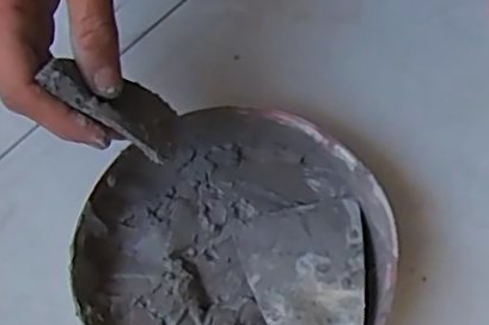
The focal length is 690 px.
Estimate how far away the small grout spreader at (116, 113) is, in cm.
32.1
